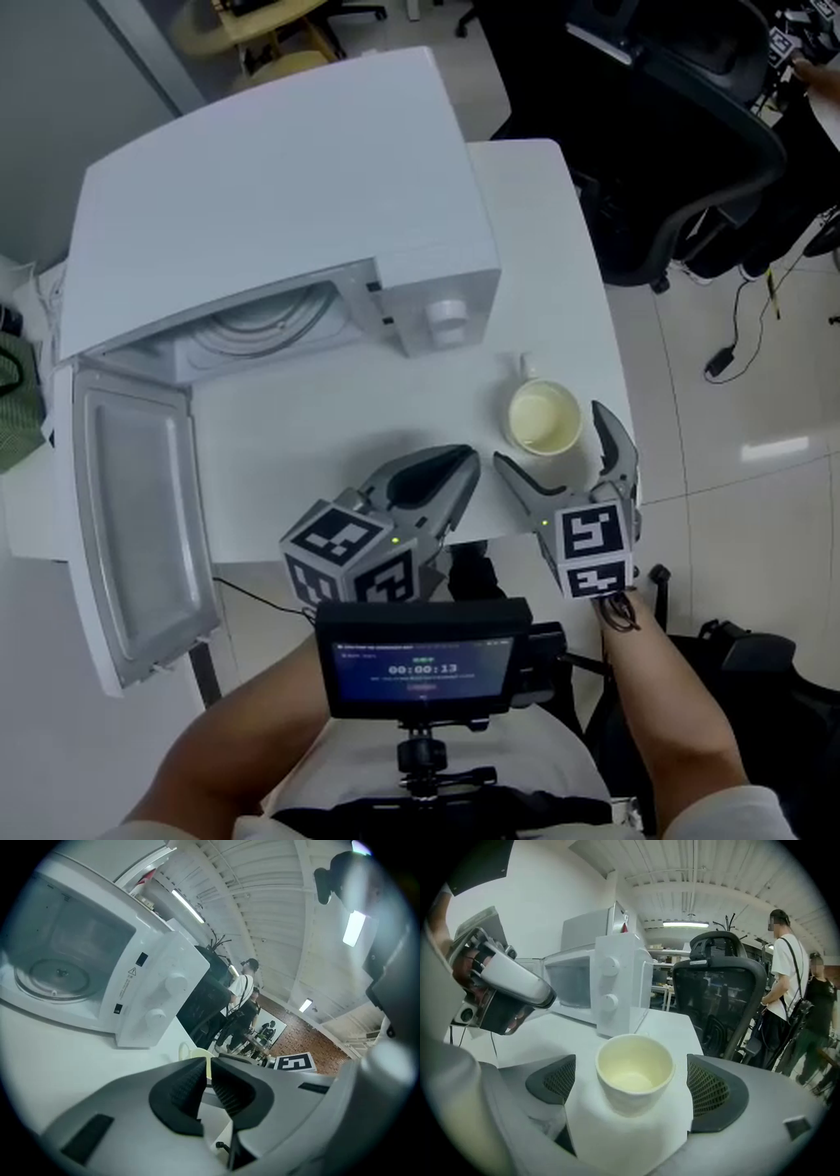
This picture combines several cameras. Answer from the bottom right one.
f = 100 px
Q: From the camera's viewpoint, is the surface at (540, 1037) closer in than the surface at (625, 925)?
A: Yes.
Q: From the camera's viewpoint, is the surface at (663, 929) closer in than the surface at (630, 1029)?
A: No.
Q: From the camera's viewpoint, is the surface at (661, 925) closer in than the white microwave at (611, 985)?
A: No.
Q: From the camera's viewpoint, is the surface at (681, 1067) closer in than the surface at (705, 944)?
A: Yes.
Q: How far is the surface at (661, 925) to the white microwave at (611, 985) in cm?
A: Approximately 393.9cm.
